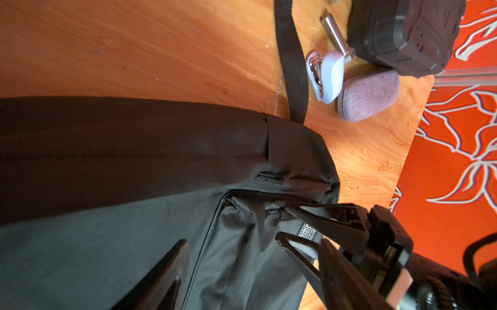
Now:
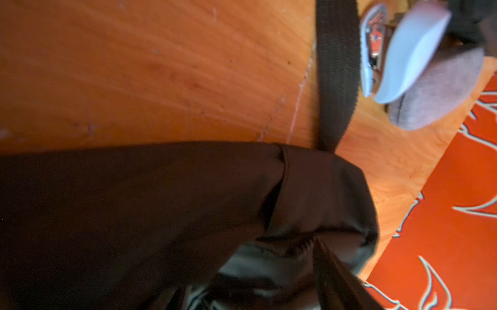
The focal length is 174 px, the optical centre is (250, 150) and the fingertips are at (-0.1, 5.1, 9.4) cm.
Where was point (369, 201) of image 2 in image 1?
[329, 159]
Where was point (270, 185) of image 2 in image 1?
[264, 138]
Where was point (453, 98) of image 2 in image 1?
[377, 100]
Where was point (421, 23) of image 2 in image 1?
[332, 58]
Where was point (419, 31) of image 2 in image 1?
[332, 62]
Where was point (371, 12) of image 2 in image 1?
[310, 55]
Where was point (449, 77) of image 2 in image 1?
[369, 88]
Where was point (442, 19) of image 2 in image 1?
[340, 56]
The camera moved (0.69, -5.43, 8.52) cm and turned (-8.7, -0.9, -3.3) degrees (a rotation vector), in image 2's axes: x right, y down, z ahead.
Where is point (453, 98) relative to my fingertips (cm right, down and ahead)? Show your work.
In image 1: (377, 100)
Lens distortion: small
With the camera's turn undone = (377, 100) rotated by (8.7, 0.9, 3.3) degrees = (392, 77)
Shift in x = 392 − 453 = -61 px
Pixels from centre = 392 − 250 = 142 px
Depth = (focal length × move right − pixels from centre × move ahead) ÷ shift = (174 × 0.69 − 142 × 8.52) ÷ (-61) = (120.06 − 1209.84) ÷ (-61) = -1089.78 ÷ (-61) = 17.9 cm
Right of the camera ≈ 21.0 cm
Down from the camera ≈ -5.0 cm
From the fingertips = (right, down, depth) − fingertips = (21.0, -5.0, 17.9) − (-0.1, 5.1, 9.4) = (21.1, -10.1, 8.5) cm
Between the fingers? no
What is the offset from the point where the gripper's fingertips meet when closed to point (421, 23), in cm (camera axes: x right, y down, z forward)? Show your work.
In image 1: (332, 58)
Lens distortion: small
With the camera's turn undone = (332, 58) rotated by (8.7, 0.9, 3.3) degrees = (350, 26)
Shift in x = 350 − 421 = -71 px
Pixels from centre = 350 − 250 = 100 px
Depth = (focal length × move right − pixels from centre × move ahead) ÷ shift = (174 × 0.69 − 100 × 8.52) ÷ (-71) = (120.06 − 852) ÷ (-71) = -731.94 ÷ (-71) = 10.3 cm
Right of the camera ≈ 10.2 cm
Down from the camera ≈ -7.1 cm
From the fingertips = (right, down, depth) − fingertips = (10.2, -7.1, 10.3) − (-0.1, 5.1, 9.4) = (10.3, -12.2, 0.9) cm
Between the fingers? no
